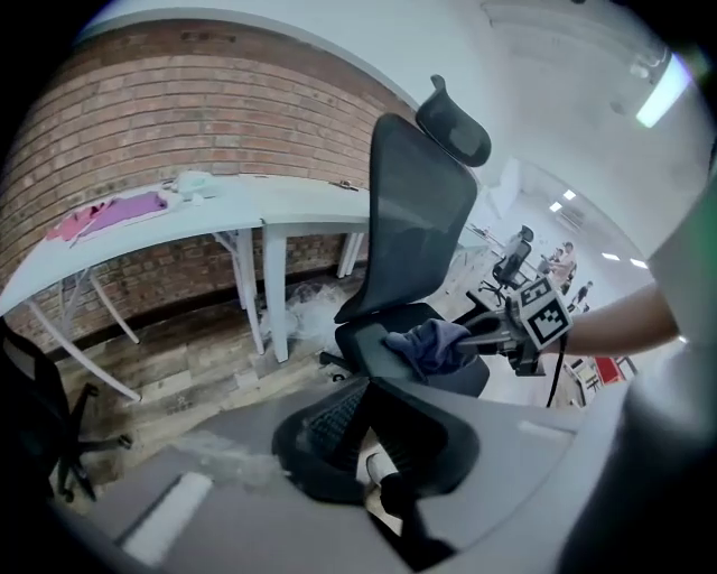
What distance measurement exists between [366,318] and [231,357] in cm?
74.3

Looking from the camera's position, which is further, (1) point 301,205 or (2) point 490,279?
(2) point 490,279

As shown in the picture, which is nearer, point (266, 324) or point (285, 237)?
point (285, 237)

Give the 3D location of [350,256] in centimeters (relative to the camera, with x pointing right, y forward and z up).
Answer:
(-12.1, 137.4, 32.8)

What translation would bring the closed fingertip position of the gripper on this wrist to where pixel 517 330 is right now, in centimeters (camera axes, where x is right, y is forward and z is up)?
(22.7, 9.6, 0.0)

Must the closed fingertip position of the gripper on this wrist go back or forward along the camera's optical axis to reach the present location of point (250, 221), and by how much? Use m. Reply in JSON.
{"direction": "forward", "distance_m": 0.176}

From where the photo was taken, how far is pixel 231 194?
364 millimetres

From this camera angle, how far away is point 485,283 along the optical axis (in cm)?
257.0

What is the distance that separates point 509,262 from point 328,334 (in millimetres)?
2541

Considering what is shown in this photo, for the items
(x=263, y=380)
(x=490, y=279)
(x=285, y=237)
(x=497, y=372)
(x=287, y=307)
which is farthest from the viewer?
(x=490, y=279)

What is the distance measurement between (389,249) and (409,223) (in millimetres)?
90

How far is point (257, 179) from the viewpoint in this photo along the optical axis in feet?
1.787

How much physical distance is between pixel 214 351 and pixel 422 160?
1.172m

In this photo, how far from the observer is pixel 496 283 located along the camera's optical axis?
2700 mm

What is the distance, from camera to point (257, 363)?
74.3 centimetres

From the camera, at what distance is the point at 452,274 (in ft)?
8.094

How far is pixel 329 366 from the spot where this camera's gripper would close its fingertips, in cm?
85.0

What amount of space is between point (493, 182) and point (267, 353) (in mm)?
3281

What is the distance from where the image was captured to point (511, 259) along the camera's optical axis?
6.245ft

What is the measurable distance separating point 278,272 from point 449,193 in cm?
56.9

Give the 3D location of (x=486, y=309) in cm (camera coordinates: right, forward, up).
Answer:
(47.1, 57.1, -5.5)

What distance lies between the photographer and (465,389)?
0.484m

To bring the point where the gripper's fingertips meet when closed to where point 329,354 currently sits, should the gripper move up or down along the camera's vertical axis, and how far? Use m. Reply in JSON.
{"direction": "down", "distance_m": 0.248}

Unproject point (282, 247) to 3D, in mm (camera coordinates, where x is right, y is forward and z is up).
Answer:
(-212, 404, 126)

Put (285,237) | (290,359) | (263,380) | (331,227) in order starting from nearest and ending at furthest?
(285,237) < (331,227) < (263,380) < (290,359)

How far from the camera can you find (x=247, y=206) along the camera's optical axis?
32.5 centimetres

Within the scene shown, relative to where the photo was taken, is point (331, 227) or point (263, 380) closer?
point (331, 227)
